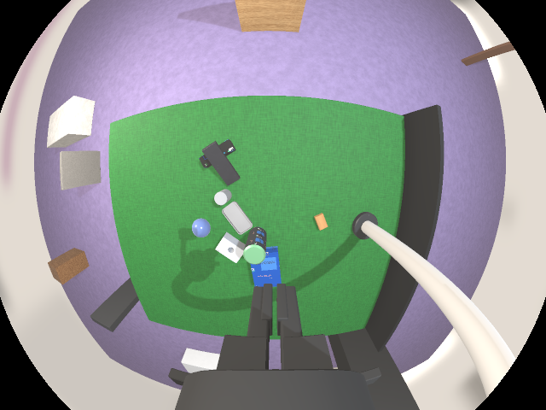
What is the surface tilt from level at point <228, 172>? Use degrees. 27 deg
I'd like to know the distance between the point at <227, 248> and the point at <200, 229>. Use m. 0.095 meters
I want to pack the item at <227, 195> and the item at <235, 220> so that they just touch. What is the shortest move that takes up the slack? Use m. 0.009 meters
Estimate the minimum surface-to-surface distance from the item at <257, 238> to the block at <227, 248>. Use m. 0.024 meters
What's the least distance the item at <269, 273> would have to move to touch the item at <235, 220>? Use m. 0.056 meters
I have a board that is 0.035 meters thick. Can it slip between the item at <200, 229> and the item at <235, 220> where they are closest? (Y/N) Y
